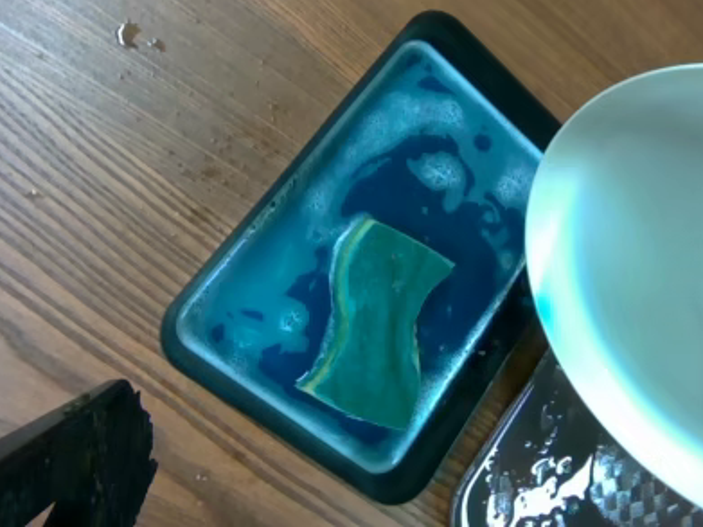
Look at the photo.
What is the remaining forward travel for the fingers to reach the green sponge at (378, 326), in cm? 23.5 centimeters forward.
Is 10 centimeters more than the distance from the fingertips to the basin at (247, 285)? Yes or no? no
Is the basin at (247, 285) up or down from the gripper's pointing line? You'd move down.
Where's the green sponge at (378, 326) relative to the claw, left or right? The green sponge at (378, 326)? left.
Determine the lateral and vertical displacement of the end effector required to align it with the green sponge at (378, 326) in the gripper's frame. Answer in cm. Move 3.7 centimeters left and 16.6 centimeters down.
